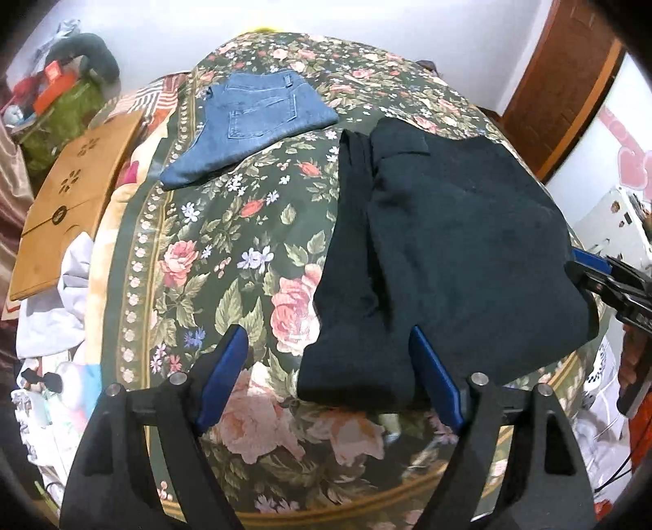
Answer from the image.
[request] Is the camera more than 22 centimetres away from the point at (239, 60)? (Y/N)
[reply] Y
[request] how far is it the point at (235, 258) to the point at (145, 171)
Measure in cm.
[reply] 26.7
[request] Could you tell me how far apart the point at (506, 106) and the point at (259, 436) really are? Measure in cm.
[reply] 275.5
